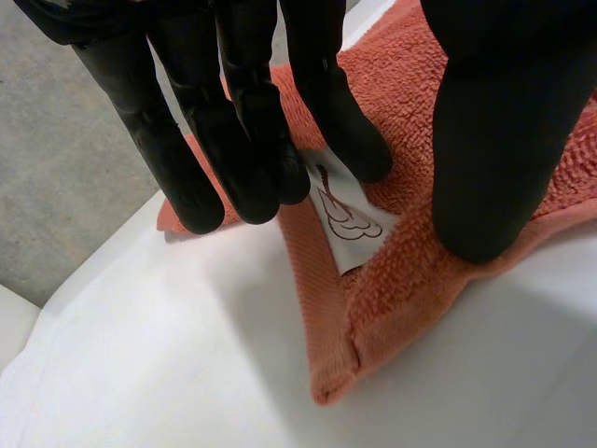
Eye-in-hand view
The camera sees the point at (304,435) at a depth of 10.2 cm.
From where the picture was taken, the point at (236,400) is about 12.6 cm away.
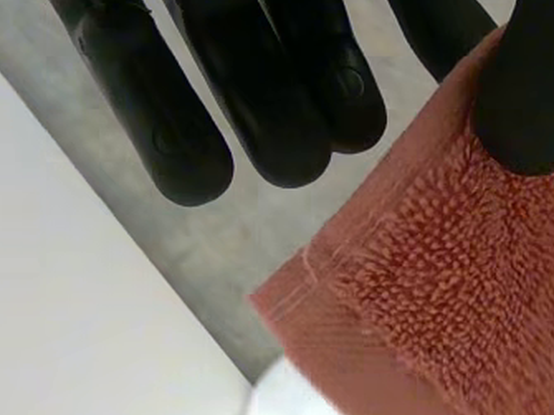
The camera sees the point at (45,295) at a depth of 45.6 cm.
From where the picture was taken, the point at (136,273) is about 59.3 cm away.
